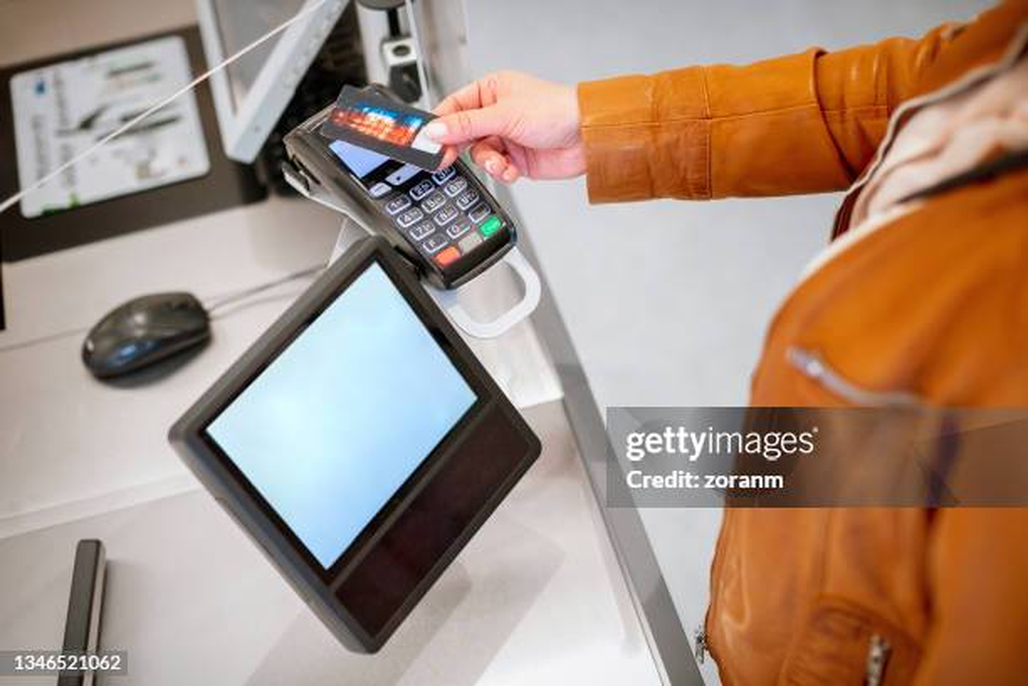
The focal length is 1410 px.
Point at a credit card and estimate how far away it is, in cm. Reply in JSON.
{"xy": [383, 128], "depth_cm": 98.2}
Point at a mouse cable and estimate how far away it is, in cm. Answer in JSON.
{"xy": [259, 288], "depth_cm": 118.1}
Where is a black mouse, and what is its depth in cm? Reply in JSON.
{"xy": [145, 333], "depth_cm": 109.9}
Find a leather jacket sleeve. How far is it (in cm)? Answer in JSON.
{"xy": [746, 123], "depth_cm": 99.3}
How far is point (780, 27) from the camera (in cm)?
153.9
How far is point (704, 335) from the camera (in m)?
1.278
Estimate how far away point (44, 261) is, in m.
1.211
